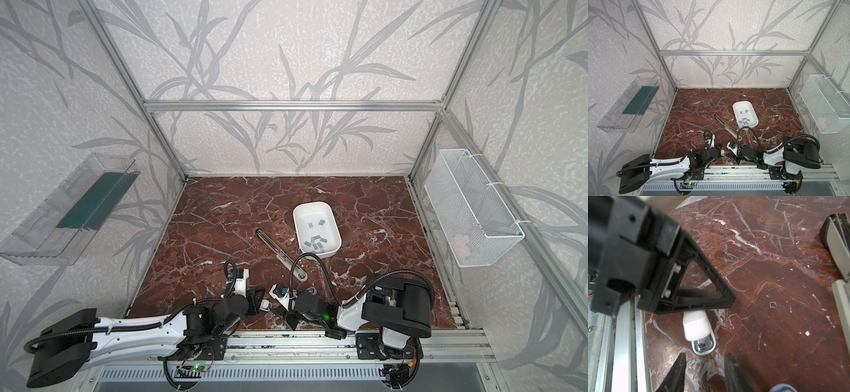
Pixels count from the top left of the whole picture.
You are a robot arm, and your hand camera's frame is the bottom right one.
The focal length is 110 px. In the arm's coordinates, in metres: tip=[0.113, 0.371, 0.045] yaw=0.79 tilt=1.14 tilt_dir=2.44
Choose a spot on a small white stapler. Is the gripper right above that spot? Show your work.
Small white stapler: pixel (698, 329)
Going straight down, the gripper lands at: (708, 364)
Offset right in the image ~ -0.006 m
Offset up in the image ~ 0.024 m
Image right, in the arm's axes = (cos(yaw), sin(yaw)) = (cos(0.79), sin(0.79)) = (0.704, 0.710)
Image up, in the arm's axes = (-sin(yaw), cos(yaw)) = (-0.710, 0.704)
Move = offset right * image right + offset up * image up = -0.006 * (0.704, 0.710) + 0.024 * (-0.710, 0.704) = (-0.021, 0.013) m
New position = tip + move = (0.113, 0.371) + (-0.021, 0.013) = (0.092, 0.384) m
Distance to move = sqrt((-0.021)**2 + 0.013**2) = 0.025 m
Lined up (within 0.02 m)? 0.025 >= 0.02, so no
